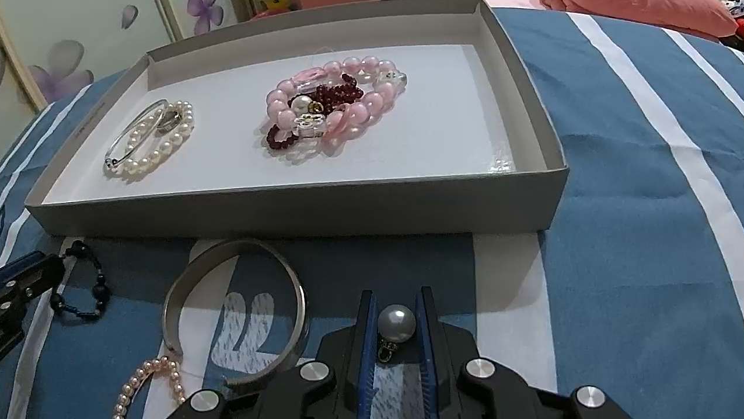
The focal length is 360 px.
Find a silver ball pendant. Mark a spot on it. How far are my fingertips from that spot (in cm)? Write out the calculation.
Where the fingertips would meet: at (399, 310), depth ≈ 12.9 cm
Silver ball pendant: at (395, 320), depth ≈ 11.7 cm
Forward = object depth - fingertip depth = 11.7 - 12.9 = -1.2 cm
Right of the fingertips ≈ -0.1 cm
Down from the fingertips ≈ 0.0 cm
Distance = √(forward² + right² + down²) = √((-1.2)² + (-0.1)² + 0.0²) = 1.2 cm
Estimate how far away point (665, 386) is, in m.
0.095
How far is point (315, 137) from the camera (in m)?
0.191
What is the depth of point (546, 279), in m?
0.131
